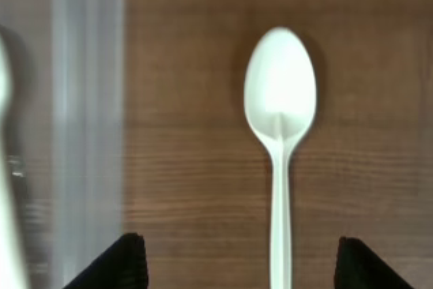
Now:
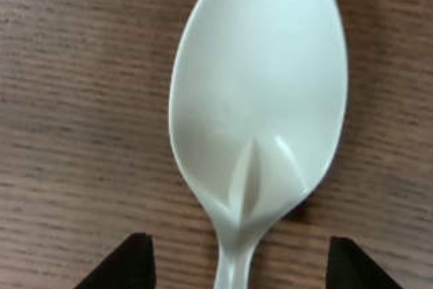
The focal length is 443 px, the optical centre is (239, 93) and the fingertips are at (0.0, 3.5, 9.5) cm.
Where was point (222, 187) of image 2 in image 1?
[272, 133]
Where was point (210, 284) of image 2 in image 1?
[270, 185]
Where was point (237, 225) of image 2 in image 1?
[281, 148]
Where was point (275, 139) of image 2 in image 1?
[289, 111]
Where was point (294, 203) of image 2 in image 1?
[302, 136]
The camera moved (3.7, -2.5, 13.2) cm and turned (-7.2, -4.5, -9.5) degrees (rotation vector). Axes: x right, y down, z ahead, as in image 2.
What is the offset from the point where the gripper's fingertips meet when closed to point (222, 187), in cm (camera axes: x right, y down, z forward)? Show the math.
Match in image 1: (272, 133)
Lens distortion: small
Without the rotation = (272, 133) rotated by (7.2, 4.5, 9.5) degrees = (304, 85)
Shift in y = 85 − 187 = -102 px
Pixels from centre = 85 − 93 = -8 px
Depth = (focal length × move down − pixels from centre × move ahead) / shift = (443 × (-2.5) − (-8) × 13.2) / (-102) = (-1107.5 − (-105.6)) / (-102) = -1001.9 / (-102) = 9.8 cm
Right of the camera = (x − centre x) × depth / focal length = (222 − 239) × 9.8 / 443 = -0.4 cm
Down from the camera = (y − centre y) × depth / focal length = (187 − 93) × 9.8 / 443 = 2.1 cm
Offset = (right, down, depth) − fingertips = (-0.4, 2.1, 9.8) − (0.0, 3.5, 9.5) = (-0.4, -1.4, 0.3) cm
Between the fingers? maybe
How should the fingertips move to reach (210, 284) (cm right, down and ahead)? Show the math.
Match in image 1: (270, 185)
Lens distortion: small
Without the rotation = (270, 185) rotated by (7.2, 4.5, 9.5) degrees = (293, 135)
Shift in y = 135 − 284 = -149 px
Pixels from centre = 135 − 93 = 42 px
Depth = (focal length × move down − pixels from centre × move ahead) / shift = (443 × (-2.5) − 42 × 13.2) / (-149) = (-1107.5 − 554.4) / (-149) = -1661.9 / (-149) = 11.2 cm
Right of the camera = (x − centre x) × depth / focal length = (210 − 239) × 11.2 / 443 = -0.7 cm
Down from the camera = (y − centre y) × depth / focal length = (284 − 93) × 11.2 / 443 = 4.8 cm
Offset = (right, down, depth) − fingertips = (-0.7, 4.8, 11.2) − (0.0, 3.5, 9.5) = (-0.7, 1.3, 1.7) cm
Between the fingers? no
